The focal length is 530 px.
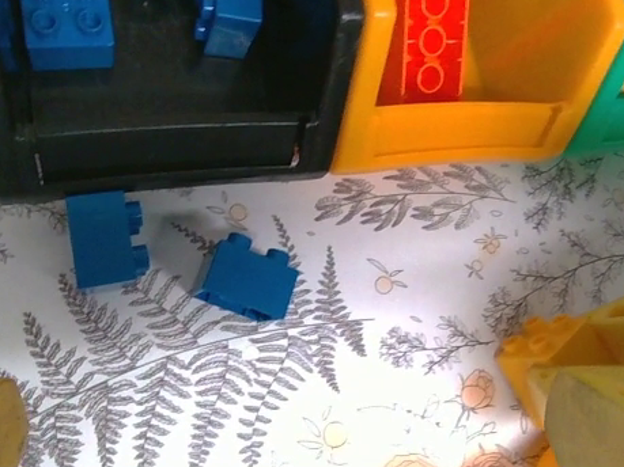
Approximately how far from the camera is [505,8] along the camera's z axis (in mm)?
262

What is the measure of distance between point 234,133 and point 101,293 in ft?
0.26

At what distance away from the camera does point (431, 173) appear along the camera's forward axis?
10.38 inches

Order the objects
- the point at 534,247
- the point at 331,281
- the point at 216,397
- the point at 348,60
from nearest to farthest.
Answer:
the point at 348,60, the point at 216,397, the point at 331,281, the point at 534,247

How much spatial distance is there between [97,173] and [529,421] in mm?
220

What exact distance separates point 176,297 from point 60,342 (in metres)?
0.04

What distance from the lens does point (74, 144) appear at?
163 millimetres

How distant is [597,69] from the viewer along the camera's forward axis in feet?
0.74

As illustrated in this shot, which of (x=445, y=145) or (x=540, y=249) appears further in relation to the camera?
(x=540, y=249)

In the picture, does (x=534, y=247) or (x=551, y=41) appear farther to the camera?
(x=534, y=247)

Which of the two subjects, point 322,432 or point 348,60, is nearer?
point 348,60

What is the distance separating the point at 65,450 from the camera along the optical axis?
18.5cm

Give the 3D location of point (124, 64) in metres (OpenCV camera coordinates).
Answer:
(-0.079, -0.071, 0.214)

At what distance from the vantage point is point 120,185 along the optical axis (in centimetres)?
17.7

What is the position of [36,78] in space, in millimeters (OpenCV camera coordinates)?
(-109, -62, 199)

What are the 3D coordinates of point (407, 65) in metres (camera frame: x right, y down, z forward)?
(0.042, -0.074, 0.232)

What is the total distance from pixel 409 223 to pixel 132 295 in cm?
13.0

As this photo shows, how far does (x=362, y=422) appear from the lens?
0.744 feet

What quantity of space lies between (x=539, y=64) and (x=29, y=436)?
263 mm

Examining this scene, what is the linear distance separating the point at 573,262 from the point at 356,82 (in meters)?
0.17

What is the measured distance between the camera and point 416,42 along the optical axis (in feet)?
0.76

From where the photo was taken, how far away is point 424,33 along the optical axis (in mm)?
230

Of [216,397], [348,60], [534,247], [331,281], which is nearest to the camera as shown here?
[348,60]
